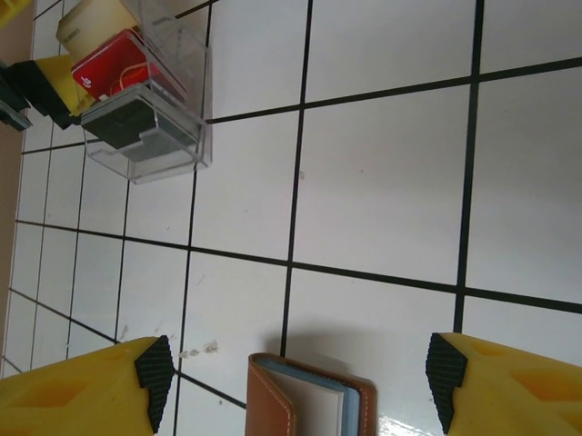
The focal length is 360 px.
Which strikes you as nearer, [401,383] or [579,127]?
[579,127]

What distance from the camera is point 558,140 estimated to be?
14.8 centimetres

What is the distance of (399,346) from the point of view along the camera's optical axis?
0.182m

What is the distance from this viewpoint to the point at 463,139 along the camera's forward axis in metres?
0.170

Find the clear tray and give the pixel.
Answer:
[150, 150]

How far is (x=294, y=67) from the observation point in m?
0.233

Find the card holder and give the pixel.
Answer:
[296, 409]

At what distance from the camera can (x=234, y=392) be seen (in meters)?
0.248

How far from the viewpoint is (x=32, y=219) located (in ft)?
1.596

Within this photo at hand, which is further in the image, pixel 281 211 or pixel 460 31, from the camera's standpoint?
pixel 281 211

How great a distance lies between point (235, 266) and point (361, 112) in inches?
5.23

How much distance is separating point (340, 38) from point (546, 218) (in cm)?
14.8

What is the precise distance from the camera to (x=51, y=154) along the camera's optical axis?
1.519ft

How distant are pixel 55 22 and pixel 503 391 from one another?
24.59 inches

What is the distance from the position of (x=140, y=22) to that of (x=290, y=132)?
138mm

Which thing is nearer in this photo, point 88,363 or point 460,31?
point 88,363

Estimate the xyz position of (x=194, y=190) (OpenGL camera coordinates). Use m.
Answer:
(-0.077, 0.025, -0.285)

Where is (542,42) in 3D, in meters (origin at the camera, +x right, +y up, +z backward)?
(0.108, 0.077, -0.153)

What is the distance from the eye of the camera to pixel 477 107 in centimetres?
16.7
